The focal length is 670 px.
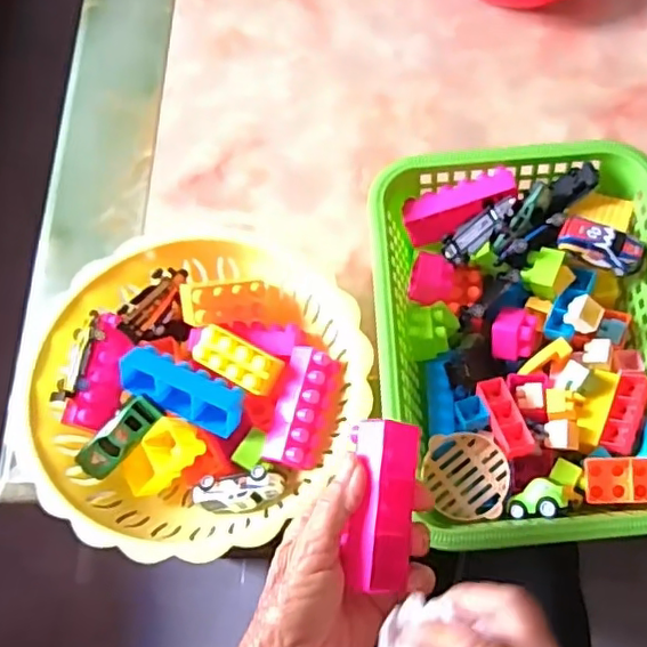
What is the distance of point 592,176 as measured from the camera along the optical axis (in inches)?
19.91

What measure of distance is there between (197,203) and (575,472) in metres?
0.41

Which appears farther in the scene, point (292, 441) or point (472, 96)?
point (472, 96)

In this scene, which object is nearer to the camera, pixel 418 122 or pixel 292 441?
pixel 292 441

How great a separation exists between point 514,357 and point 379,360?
0.11 m

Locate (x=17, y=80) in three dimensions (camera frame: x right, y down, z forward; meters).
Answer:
(-0.477, -0.376, 1.232)

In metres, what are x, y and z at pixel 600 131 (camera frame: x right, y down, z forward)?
(0.256, -0.169, 0.610)

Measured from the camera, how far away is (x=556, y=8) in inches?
27.16

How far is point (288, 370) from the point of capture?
511 millimetres

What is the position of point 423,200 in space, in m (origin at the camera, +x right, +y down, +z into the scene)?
(0.084, -0.092, 0.537)

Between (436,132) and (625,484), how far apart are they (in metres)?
0.36

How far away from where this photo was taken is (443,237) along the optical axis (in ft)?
1.75

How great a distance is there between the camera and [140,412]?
1.648ft

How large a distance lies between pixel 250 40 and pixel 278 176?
0.525 feet

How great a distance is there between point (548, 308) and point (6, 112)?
3.374ft

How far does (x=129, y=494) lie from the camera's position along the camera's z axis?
1.652 ft

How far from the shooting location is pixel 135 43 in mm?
730

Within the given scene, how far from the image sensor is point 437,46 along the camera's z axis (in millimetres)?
684

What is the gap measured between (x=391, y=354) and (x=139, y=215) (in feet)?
0.97

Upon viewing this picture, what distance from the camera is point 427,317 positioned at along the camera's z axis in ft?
1.60
